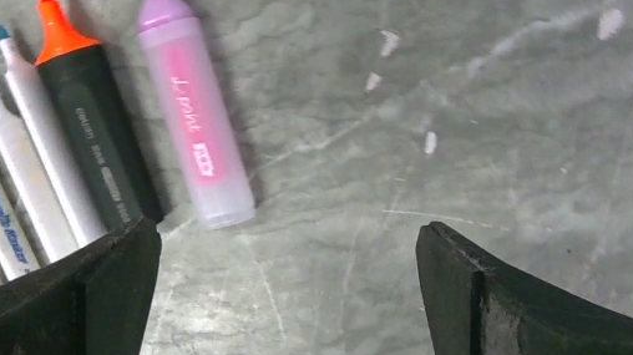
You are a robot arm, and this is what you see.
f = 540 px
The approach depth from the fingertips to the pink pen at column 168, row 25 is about 82 mm.
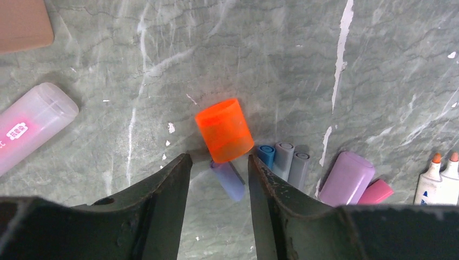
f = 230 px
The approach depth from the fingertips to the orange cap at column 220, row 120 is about 6 mm.
